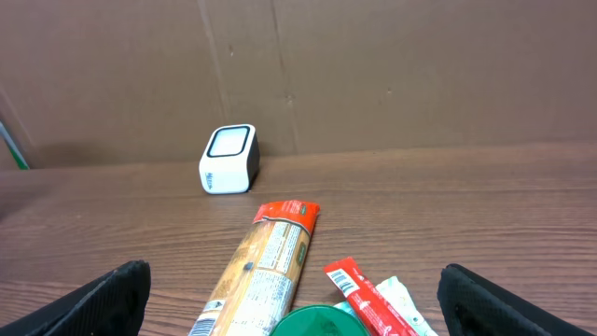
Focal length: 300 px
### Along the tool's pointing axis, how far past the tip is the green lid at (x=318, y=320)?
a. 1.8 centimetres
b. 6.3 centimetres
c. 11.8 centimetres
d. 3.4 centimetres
b

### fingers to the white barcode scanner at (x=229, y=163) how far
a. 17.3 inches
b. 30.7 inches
a

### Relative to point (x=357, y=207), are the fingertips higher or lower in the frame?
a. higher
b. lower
b

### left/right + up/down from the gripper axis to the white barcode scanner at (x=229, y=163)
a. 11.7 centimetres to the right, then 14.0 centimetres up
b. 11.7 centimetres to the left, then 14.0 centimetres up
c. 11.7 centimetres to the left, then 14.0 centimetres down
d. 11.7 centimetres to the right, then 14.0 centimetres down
c

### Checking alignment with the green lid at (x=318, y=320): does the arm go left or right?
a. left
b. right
b

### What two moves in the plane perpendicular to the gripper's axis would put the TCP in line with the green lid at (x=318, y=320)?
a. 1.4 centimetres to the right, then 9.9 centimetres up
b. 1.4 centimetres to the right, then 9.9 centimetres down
b

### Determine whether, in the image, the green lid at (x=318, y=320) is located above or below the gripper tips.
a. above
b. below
b

